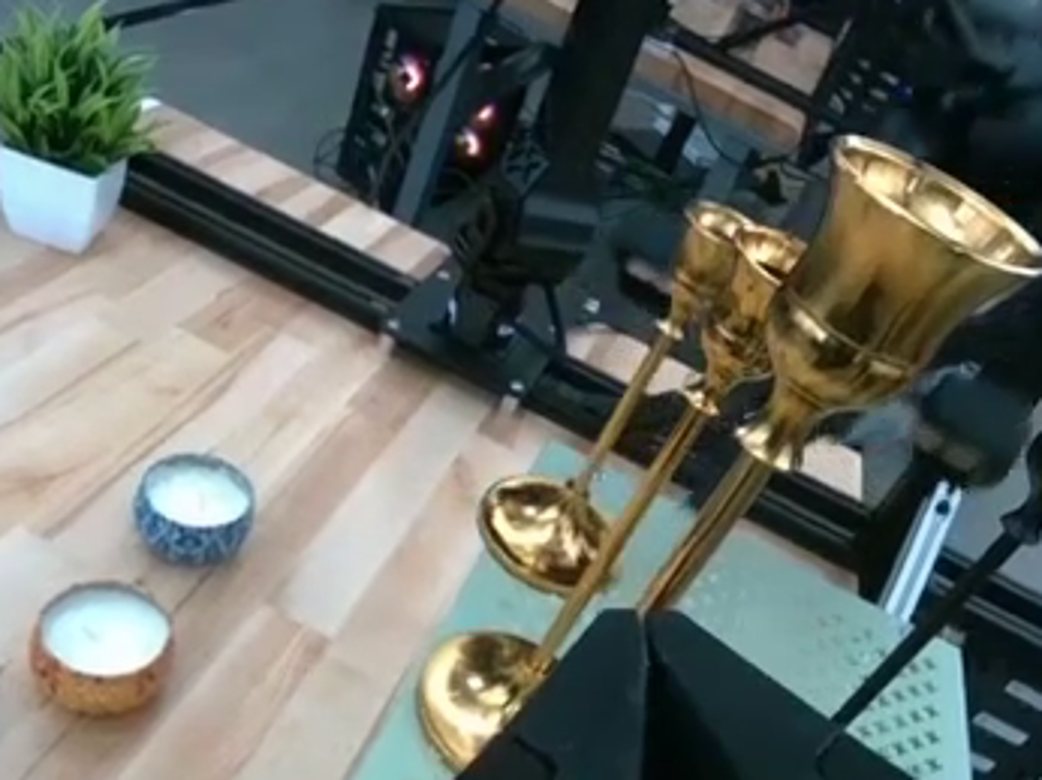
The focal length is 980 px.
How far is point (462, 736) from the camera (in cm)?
34.2
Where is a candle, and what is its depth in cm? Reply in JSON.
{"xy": [106, 636], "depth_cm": 47.2}
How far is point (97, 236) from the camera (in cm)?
77.2
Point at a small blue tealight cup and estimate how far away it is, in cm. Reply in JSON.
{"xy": [194, 492], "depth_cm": 55.8}
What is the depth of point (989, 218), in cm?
13.9
